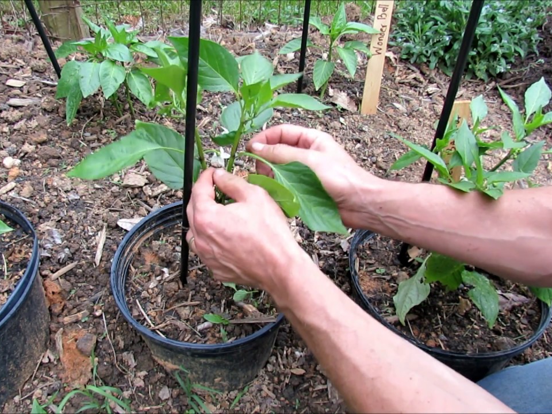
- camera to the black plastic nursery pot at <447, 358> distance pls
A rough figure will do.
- 80 centimeters.
